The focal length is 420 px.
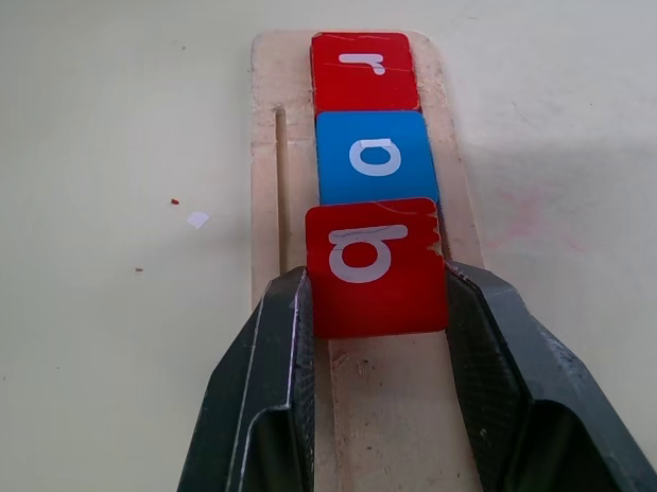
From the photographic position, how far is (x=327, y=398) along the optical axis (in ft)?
0.307

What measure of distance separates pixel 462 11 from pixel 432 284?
0.108m

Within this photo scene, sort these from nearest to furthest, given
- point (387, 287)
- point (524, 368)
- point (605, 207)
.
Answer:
point (524, 368)
point (387, 287)
point (605, 207)

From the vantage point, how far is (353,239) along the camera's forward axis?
0.306 ft

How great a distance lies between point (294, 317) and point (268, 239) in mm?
39

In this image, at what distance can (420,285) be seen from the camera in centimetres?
8.9

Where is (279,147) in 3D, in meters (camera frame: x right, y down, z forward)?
(-0.014, -0.028, 0.120)

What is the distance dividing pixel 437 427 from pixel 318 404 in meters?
0.027

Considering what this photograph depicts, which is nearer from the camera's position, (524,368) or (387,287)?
(524,368)

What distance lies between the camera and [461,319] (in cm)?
8.1

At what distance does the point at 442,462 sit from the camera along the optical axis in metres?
0.089

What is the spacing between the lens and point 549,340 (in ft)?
0.212

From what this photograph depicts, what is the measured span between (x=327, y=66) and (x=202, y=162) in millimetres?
46

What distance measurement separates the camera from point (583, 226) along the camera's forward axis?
4.51 inches

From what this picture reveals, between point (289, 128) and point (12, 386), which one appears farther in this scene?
point (289, 128)

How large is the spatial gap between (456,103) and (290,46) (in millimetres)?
56

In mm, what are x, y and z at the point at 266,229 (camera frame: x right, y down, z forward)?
(-16, -4, 110)

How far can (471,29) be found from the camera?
140mm

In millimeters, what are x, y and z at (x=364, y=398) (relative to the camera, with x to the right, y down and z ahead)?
(8, 34, 94)

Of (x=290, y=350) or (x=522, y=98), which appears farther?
(x=522, y=98)

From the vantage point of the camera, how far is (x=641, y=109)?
133mm

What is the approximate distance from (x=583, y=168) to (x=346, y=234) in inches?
3.14

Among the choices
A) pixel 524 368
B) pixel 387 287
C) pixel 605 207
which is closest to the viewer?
pixel 524 368
